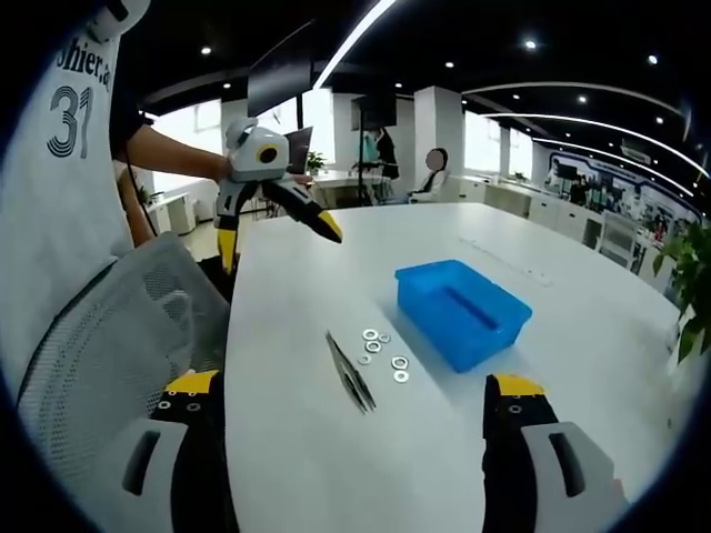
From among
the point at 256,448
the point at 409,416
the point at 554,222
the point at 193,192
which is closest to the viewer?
the point at 256,448

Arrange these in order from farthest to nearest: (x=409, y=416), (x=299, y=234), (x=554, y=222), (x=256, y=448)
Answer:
(x=554, y=222), (x=299, y=234), (x=409, y=416), (x=256, y=448)

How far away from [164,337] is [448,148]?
4.732 meters

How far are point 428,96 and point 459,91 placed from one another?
2.360 feet

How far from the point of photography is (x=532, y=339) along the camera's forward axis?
257 mm

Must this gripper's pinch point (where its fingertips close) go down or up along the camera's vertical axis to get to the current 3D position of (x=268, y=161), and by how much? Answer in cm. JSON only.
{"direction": "up", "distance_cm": 19.7}

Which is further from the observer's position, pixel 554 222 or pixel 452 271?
pixel 554 222

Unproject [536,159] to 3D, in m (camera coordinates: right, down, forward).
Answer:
(5.081, -3.205, 4.702)

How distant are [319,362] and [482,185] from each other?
335.6 cm

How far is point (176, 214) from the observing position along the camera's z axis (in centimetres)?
304.3

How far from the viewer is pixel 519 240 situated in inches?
24.92

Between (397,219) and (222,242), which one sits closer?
(222,242)

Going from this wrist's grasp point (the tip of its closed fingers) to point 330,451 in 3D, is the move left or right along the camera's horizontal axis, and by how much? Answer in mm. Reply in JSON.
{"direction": "left", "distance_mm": 27}

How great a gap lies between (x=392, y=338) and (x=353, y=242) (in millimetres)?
347

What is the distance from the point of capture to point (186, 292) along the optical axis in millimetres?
273

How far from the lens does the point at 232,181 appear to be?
9.89 inches

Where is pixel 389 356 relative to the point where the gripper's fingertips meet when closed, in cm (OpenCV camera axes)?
(3.2, 3.7, 13.1)

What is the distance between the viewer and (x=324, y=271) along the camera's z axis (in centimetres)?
45.0

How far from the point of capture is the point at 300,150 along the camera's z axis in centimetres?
89.3

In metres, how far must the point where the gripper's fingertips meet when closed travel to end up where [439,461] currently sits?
0.116

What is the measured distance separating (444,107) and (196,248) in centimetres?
479.5

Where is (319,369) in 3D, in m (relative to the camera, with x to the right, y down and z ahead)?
(-0.043, 0.108, 0.240)

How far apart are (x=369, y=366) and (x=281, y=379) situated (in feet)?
0.319

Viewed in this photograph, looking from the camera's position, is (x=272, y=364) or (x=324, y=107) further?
(x=324, y=107)

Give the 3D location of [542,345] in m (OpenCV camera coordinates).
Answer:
(0.258, 0.105, 0.242)

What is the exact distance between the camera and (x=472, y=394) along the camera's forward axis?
7.81 inches

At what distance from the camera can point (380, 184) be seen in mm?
2481
